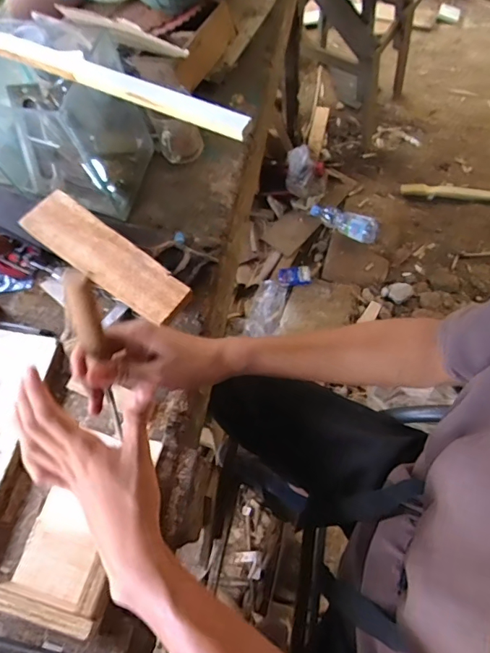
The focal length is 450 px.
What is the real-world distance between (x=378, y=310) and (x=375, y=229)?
0.932ft

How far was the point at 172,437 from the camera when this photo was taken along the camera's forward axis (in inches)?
21.74

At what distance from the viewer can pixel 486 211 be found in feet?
5.037

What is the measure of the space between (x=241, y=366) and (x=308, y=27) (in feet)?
7.447

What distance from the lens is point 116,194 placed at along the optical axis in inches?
26.15

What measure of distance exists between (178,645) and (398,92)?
207.0 centimetres

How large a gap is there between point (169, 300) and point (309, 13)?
2.058 m

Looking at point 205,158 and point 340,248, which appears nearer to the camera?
point 205,158

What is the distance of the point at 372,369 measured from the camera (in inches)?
18.00

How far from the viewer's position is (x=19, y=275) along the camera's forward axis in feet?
2.147

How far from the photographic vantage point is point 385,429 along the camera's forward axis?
65.4 centimetres

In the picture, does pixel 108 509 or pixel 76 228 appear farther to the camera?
pixel 76 228

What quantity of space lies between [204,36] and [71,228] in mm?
414

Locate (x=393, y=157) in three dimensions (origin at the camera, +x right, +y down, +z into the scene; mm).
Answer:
(591, -674, 1705)

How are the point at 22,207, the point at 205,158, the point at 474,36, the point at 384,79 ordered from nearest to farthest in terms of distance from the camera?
the point at 22,207, the point at 205,158, the point at 384,79, the point at 474,36

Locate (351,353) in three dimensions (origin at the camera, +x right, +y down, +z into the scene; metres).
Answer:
(0.109, 0.026, 0.455)

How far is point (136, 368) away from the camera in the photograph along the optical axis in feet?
1.361

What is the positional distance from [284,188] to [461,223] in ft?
2.105

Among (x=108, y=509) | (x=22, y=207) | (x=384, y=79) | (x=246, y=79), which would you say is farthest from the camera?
(x=384, y=79)

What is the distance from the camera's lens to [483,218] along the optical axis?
1.526 metres

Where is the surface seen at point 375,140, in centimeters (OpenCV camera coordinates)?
(53.2, -75.9, 174.7)

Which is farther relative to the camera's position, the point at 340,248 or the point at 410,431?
the point at 340,248

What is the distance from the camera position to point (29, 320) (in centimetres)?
63.0
